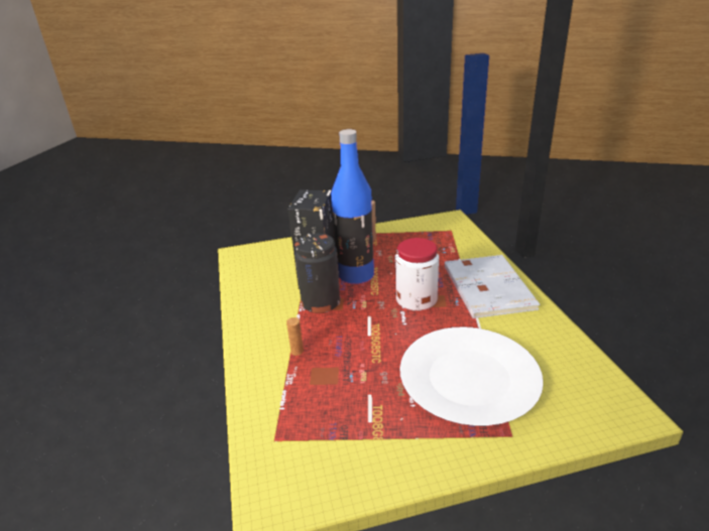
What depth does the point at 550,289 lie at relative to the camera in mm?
2217

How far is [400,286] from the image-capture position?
953 millimetres

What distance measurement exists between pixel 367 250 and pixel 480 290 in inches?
9.10

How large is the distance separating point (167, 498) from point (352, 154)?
112.6 centimetres

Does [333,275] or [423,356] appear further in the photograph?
[333,275]

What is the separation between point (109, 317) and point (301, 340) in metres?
1.65

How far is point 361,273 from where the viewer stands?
3.430 ft

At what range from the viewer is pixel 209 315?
2.18 meters

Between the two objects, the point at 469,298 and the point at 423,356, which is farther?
the point at 469,298

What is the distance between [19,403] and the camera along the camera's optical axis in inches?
70.97

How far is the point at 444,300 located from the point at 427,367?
19.5 centimetres

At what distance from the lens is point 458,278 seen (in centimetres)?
103.1

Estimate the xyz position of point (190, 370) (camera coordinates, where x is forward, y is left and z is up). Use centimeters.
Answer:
(190.2, 60.1, -38.4)

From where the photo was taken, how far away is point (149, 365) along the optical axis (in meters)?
1.94

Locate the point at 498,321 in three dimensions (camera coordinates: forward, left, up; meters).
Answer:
(0.929, -0.258, -0.101)

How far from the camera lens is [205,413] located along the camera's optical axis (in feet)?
5.64

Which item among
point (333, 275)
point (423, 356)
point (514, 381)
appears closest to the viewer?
point (514, 381)

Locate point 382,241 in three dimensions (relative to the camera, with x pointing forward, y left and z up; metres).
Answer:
(1.201, -0.065, 0.056)

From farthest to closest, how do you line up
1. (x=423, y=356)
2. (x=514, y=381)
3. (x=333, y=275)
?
(x=333, y=275)
(x=423, y=356)
(x=514, y=381)

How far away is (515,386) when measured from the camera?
78.2 centimetres

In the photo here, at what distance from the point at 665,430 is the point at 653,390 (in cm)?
115.3

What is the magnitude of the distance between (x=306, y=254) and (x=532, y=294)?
42.8 cm
